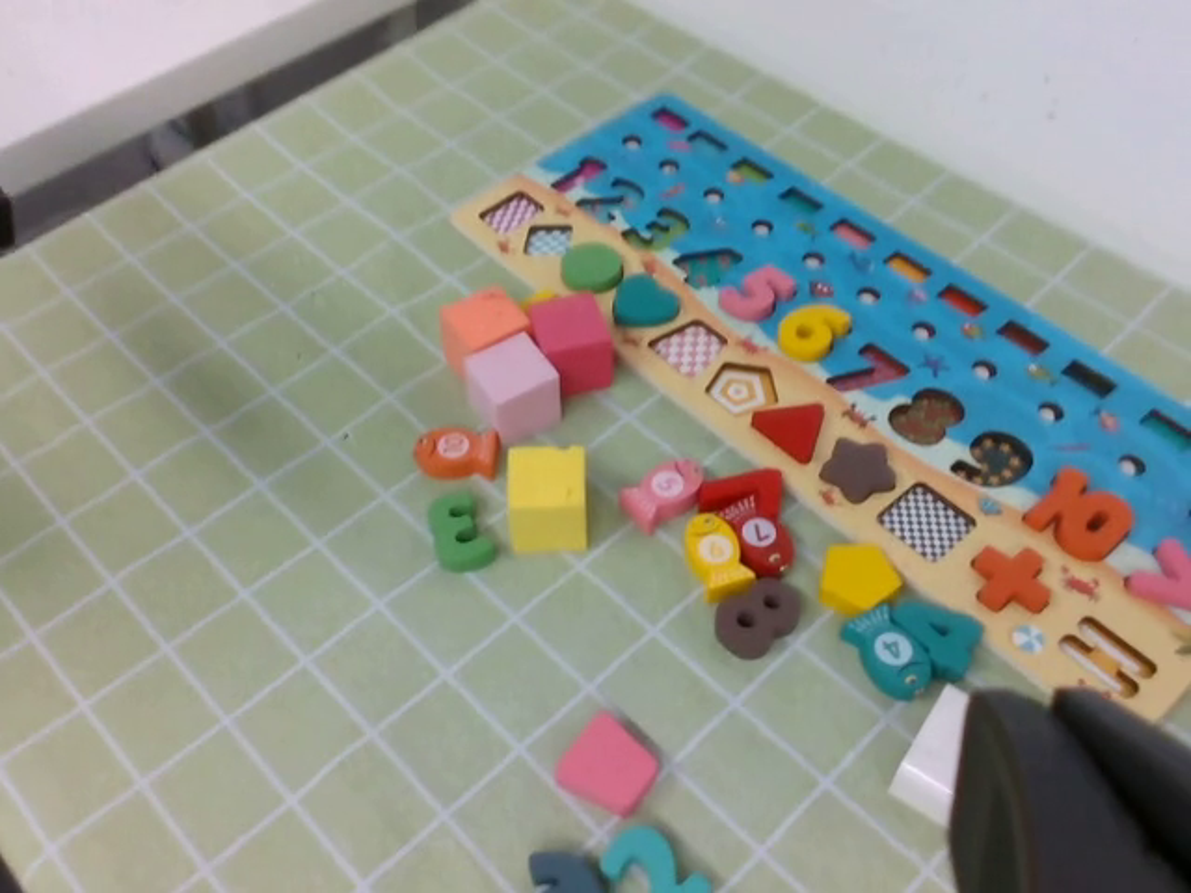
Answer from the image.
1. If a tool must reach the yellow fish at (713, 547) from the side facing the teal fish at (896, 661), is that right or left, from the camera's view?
right
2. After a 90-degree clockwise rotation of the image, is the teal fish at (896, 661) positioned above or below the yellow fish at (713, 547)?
below
